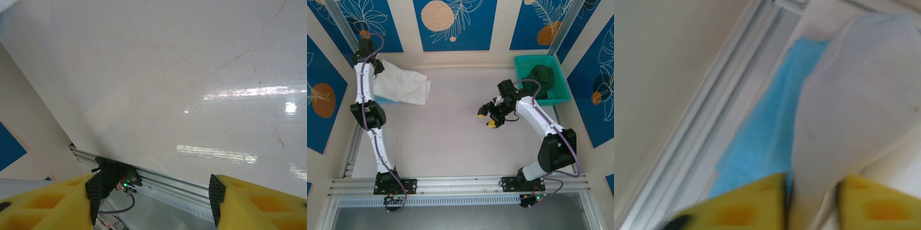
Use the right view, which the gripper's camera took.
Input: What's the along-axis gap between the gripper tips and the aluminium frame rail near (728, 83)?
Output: 206 millimeters
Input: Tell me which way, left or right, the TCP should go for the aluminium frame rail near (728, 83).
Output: left
